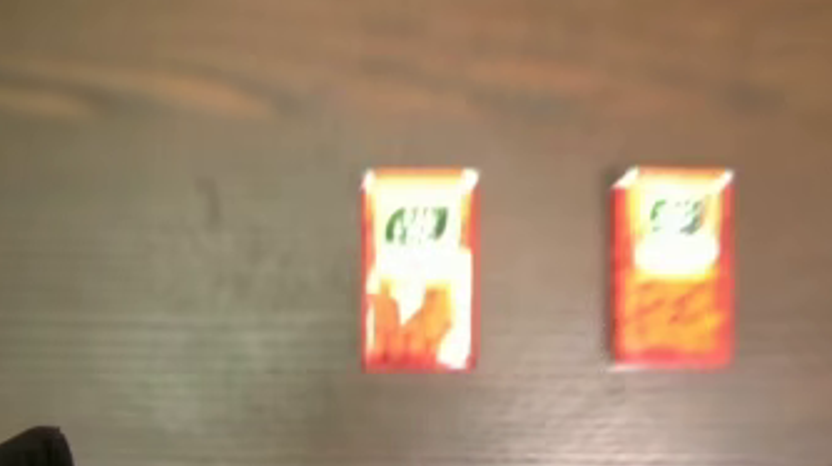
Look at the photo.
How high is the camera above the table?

Approximately 0.276 meters

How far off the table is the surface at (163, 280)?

Approximately 0.000 meters

